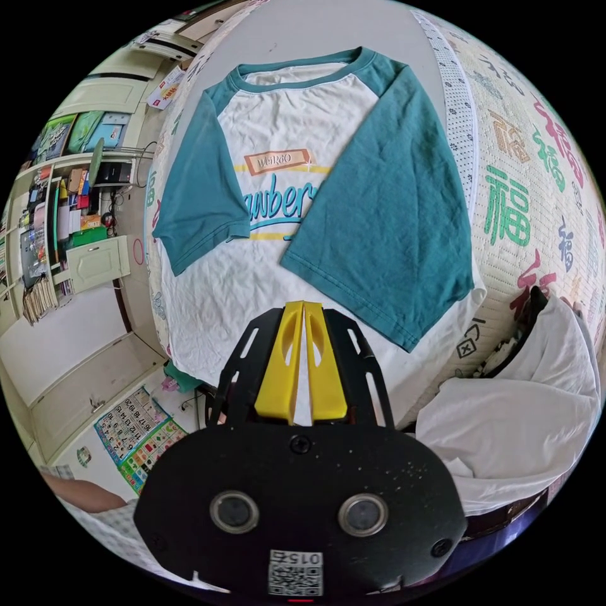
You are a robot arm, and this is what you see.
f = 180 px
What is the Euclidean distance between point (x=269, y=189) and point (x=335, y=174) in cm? 8.3 cm.
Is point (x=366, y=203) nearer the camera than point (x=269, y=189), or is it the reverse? Point (x=366, y=203).
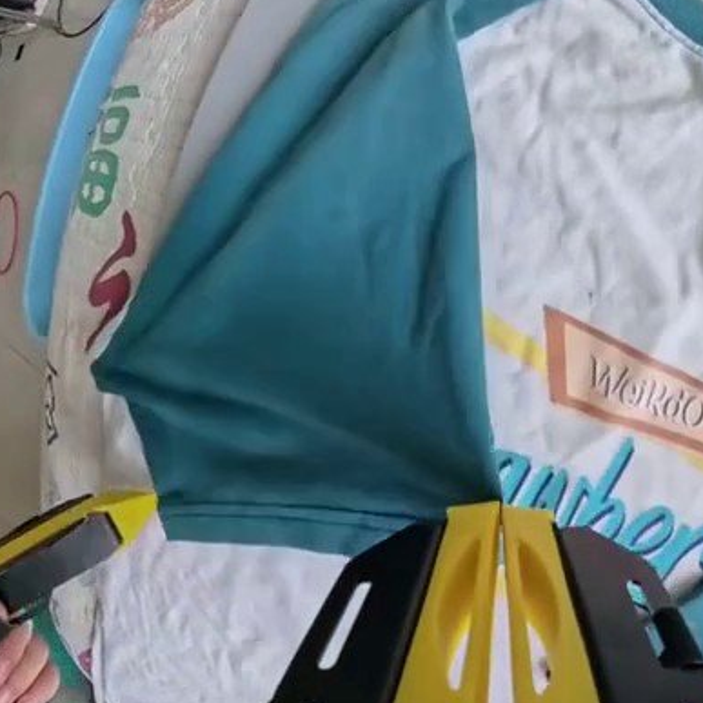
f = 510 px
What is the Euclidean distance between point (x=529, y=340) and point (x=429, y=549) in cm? 11.3 cm.
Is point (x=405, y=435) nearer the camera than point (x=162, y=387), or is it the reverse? Point (x=405, y=435).
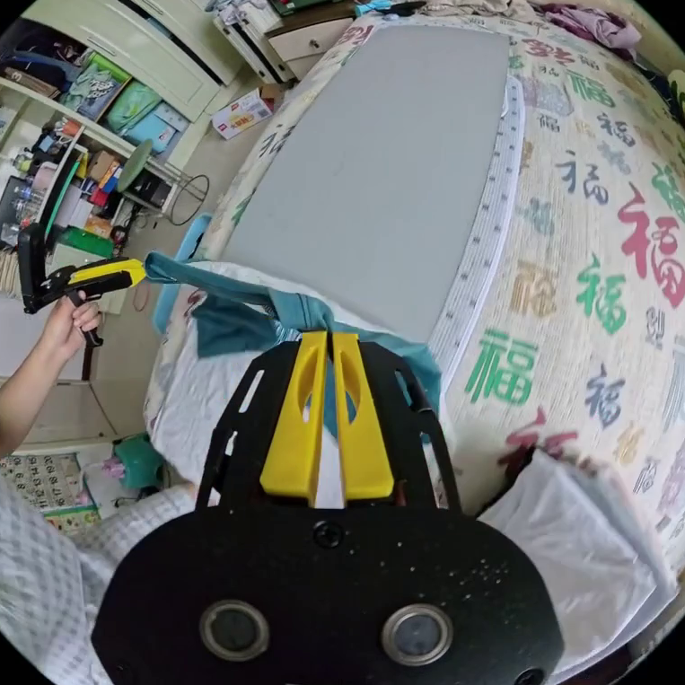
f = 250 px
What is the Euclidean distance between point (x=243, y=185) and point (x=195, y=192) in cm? 123.2 cm.
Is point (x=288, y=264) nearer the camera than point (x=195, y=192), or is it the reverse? Point (x=288, y=264).
